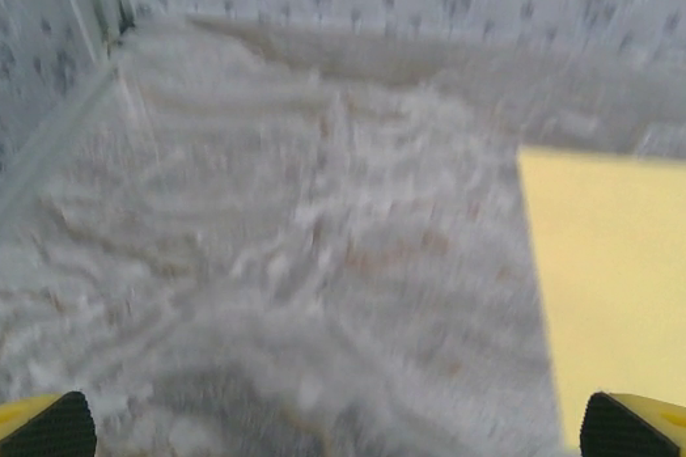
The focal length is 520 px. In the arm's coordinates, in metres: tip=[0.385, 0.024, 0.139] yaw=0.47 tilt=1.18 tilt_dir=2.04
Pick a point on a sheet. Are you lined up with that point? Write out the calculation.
Sheet: at (644, 282)
Where the gripper would land if it went straight down: below the picture
Gap right in the picture ≈ 0.164 m
Gap up in the picture ≈ 0.126 m
Picture right, in the arm's axes = (cos(yaw), sin(yaw)) = (cos(0.47), sin(0.47)) = (0.892, 0.453)
Picture up, in the arm's axes = (-sin(yaw), cos(yaw)) = (-0.453, 0.892)
Move = gap right × picture right + gap up × picture up = 0.164 × (0.892, 0.453) + 0.126 × (-0.453, 0.892) = (0.089, 0.187) m
New position = tip + move = (0.385, 0.024) + (0.089, 0.187) = (0.474, 0.211) m
Length of the move = √(0.089² + 0.187²) = 0.207 m
Lined up (within 0.02 m)? 0.207 ≥ 0.02, so no
